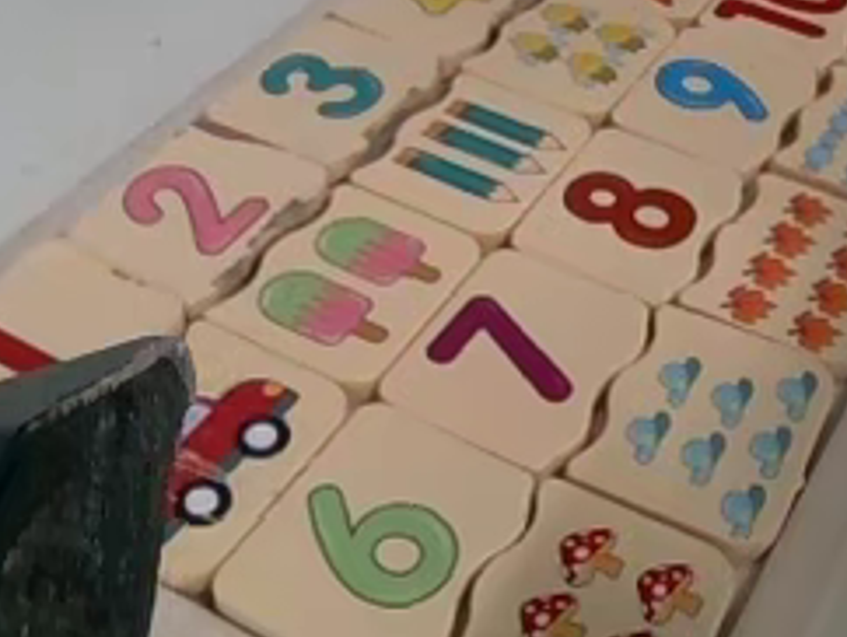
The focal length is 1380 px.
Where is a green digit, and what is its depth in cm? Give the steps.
Position in the image: (351, 544)
Edges: (318, 538), (454, 568)
Span in the image = √((454 - 318)² + (568 - 538)²) = 139 px
Actual span ≈ 1.7 cm
Depth = focal length · actual span / span in the image = 1380 · 1.7 / 139 = 16.9 cm
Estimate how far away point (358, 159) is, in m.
0.224
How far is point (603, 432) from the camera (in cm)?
18.5
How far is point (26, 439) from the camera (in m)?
0.073
